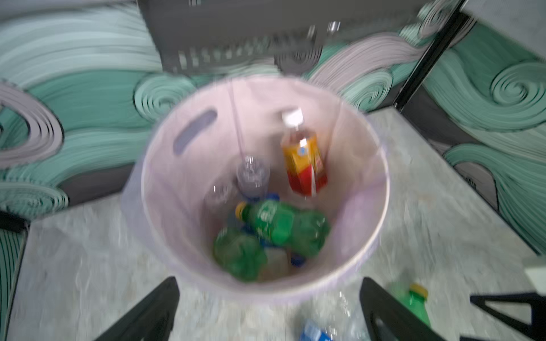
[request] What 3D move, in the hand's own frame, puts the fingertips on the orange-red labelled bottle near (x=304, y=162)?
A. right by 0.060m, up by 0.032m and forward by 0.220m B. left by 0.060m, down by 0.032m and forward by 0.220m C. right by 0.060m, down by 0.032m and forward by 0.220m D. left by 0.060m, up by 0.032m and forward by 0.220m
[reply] C
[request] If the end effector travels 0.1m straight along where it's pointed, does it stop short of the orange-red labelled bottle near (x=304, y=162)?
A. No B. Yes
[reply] B
